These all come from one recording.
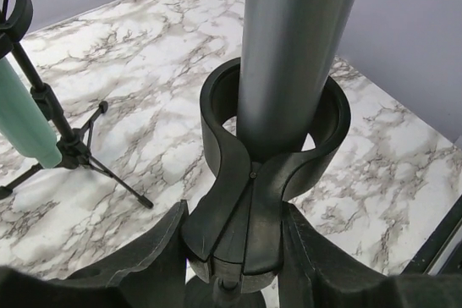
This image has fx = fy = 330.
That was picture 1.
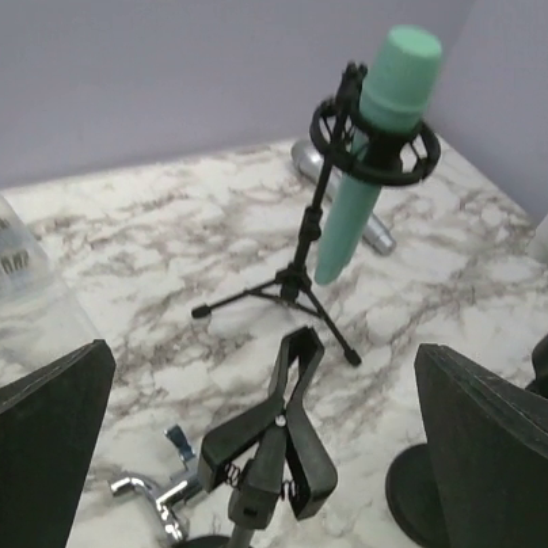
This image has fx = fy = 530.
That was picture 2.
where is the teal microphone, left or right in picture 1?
Left.

